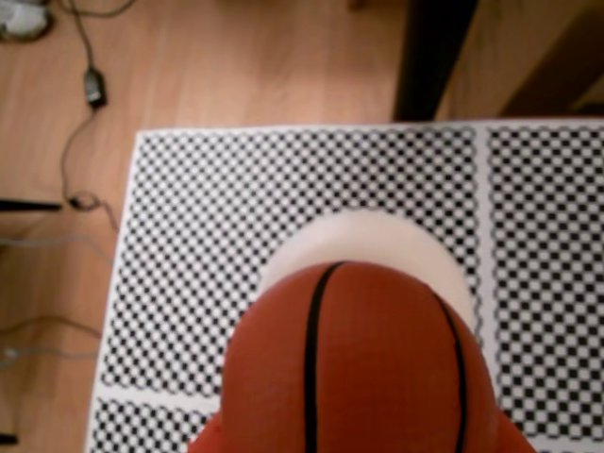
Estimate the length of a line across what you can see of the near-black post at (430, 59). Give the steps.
Actual size ~ 3.3 cm
Endpoints: (402, 55), (455, 63)
Size in pixels = sqrt((455 - 402)**2 + (63 - 55)**2) = 54 px
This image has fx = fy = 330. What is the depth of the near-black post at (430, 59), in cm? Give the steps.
Distance = focal length * actual size / size in pixels = 330 * 3.3 / 54 = 20.2 cm
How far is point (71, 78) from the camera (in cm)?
106.5
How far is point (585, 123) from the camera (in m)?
0.223
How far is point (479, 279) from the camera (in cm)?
21.6
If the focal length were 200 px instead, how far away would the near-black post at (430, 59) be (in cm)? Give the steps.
Distance = focal length * actual size / size in pixels = 200 * 3.3 / 54 = 12.2 cm
